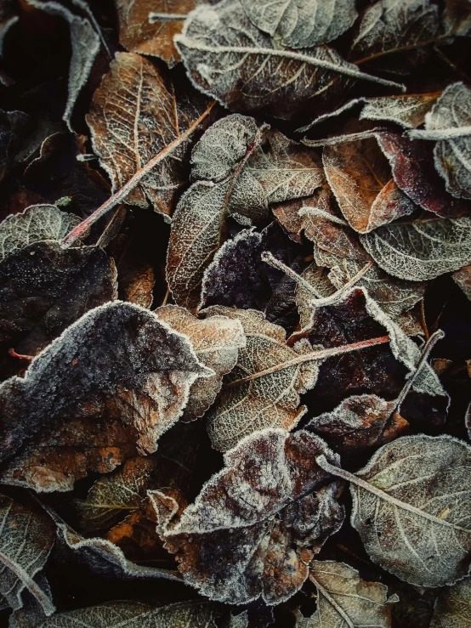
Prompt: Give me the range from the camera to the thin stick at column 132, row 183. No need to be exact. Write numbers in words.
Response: Twenty-one centimetres.

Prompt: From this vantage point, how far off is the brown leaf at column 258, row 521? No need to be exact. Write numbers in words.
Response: Twenty centimetres.

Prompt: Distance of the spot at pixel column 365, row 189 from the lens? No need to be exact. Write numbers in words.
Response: Twenty-one centimetres.

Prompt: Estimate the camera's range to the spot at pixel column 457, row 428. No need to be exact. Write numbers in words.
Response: Twenty-two centimetres.

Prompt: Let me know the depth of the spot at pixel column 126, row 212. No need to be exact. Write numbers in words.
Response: Twenty-two centimetres.

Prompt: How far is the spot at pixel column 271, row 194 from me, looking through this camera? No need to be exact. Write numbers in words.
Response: Twenty-two centimetres.

